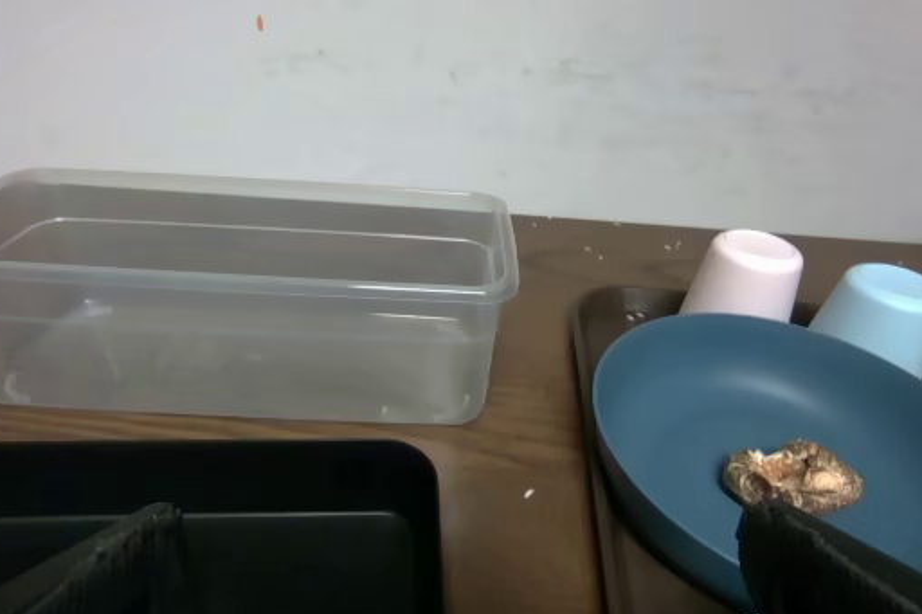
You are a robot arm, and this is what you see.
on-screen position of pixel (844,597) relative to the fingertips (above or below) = below
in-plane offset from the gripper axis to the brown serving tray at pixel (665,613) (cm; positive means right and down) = +9, +15
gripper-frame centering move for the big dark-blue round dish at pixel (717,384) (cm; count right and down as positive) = +16, +12
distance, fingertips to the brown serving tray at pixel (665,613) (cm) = 20
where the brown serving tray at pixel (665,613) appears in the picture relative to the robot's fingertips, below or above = below
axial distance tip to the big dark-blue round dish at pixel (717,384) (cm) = 24
